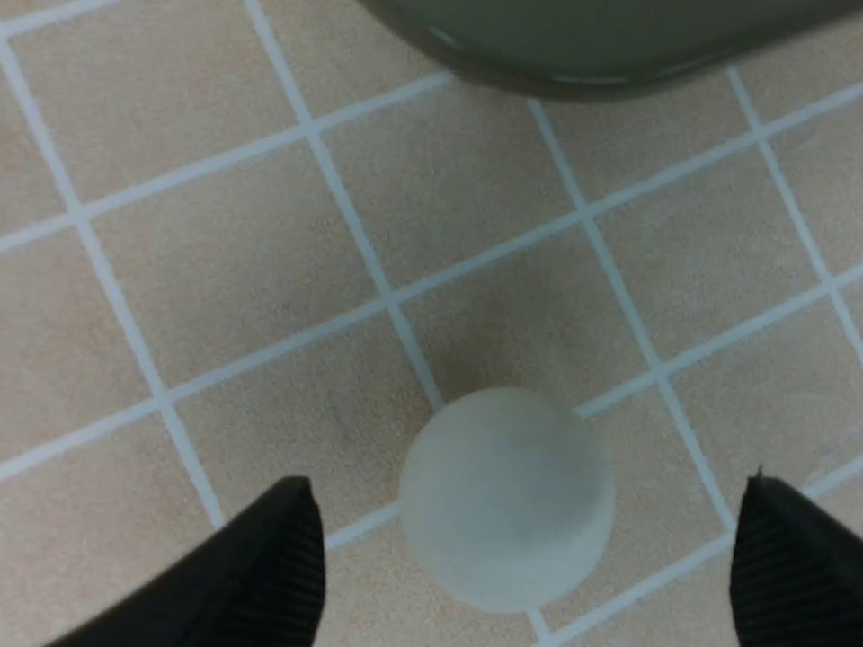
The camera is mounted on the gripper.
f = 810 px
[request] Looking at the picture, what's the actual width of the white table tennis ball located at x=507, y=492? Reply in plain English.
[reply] The physical width of the white table tennis ball located at x=507, y=492 comes out to 4.0 centimetres.
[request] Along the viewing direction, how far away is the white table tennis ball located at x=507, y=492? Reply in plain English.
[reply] The distance between the lens and the white table tennis ball located at x=507, y=492 is 14.2 centimetres.
